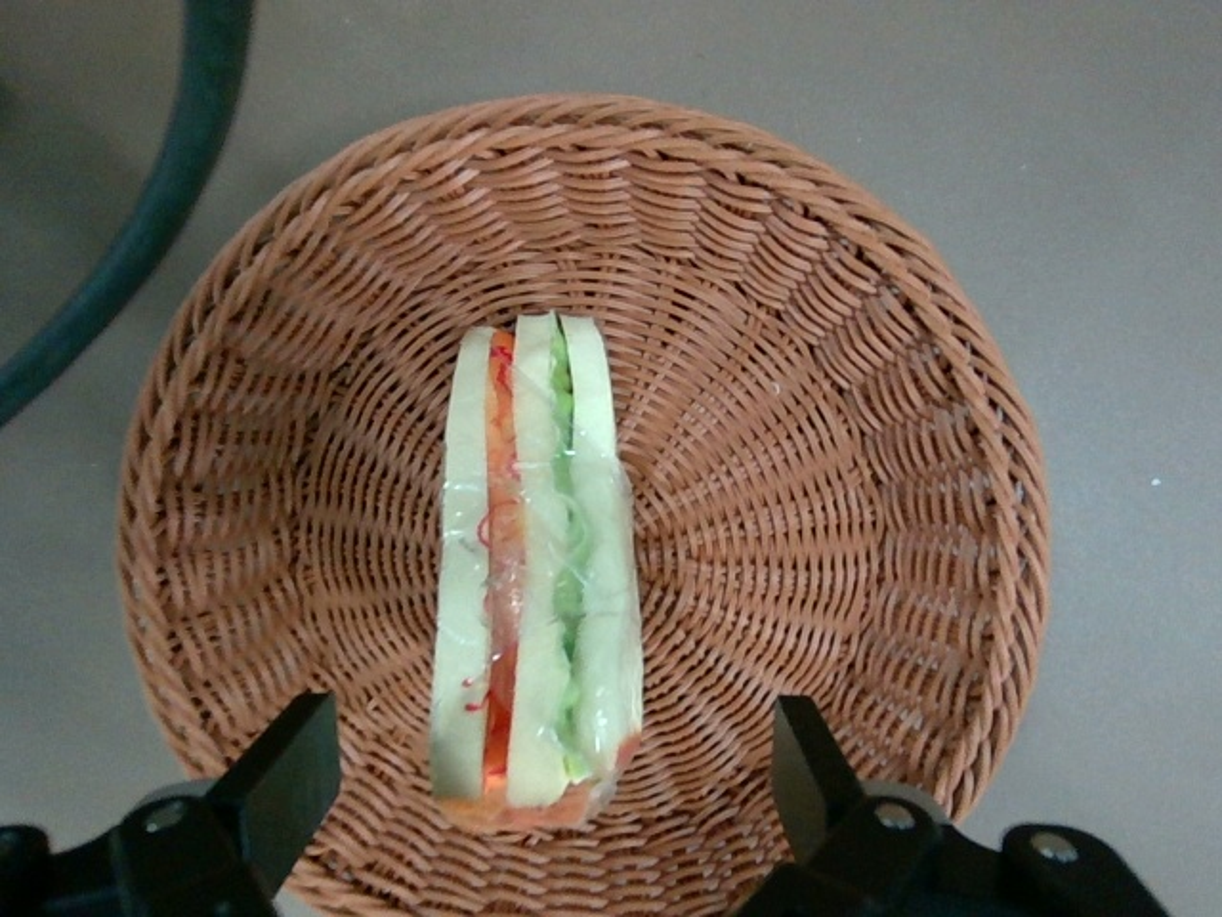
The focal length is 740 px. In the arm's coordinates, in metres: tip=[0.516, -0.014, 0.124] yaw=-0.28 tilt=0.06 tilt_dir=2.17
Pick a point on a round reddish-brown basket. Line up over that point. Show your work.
Round reddish-brown basket: pixel (829, 444)
Spot straight below the gripper: (564, 692)
Error right in the image: about 0.084 m
Error up in the image: about 0.047 m
Image right, in the arm's axes = (cos(yaw), sin(yaw)) = (cos(-0.28), sin(-0.28)) = (0.961, -0.276)
Image up, in the arm's axes = (-sin(yaw), cos(yaw)) = (0.276, 0.961)
Move = error right * image right + error up * image up = 0.084 * (0.961, -0.276) + 0.047 * (0.276, 0.961) = (0.094, 0.022) m
Goal = tip + move = (0.516, -0.014) + (0.094, 0.022) = (0.610, 0.008) m
Length of the move = sqrt(0.094^2 + 0.022^2) = 0.097 m
Already lined up (within 0.02 m)? 0.097 >= 0.02, so no
